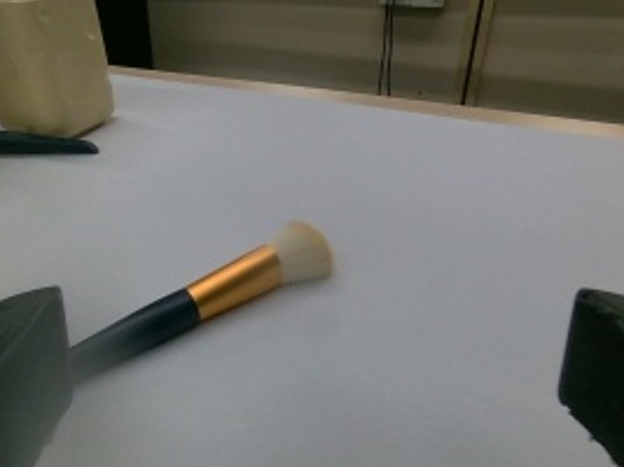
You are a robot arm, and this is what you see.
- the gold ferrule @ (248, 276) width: 0.7 in
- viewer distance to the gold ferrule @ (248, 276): 9.3 in
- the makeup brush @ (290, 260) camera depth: 9.7 in
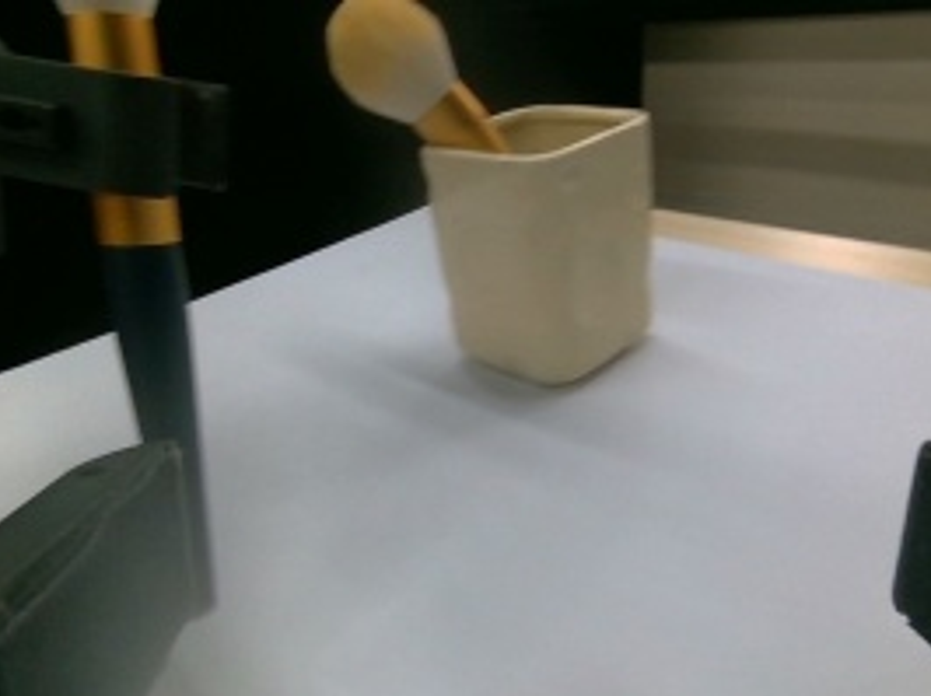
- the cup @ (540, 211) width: 3.8 in
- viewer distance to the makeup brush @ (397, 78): 12.1 in
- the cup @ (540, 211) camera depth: 12.0 in
